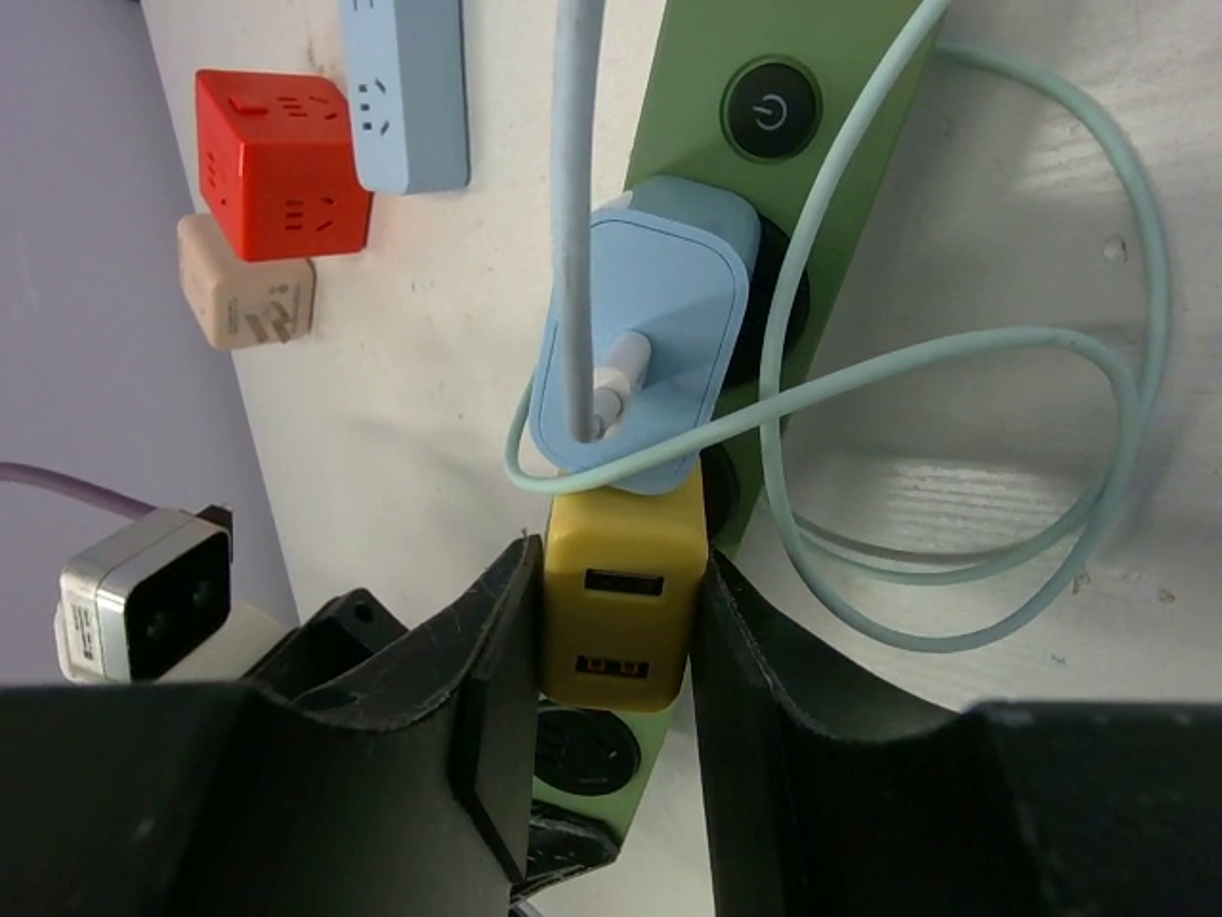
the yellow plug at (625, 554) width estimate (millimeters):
26
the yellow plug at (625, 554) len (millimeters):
40
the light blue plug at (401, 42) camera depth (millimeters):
250
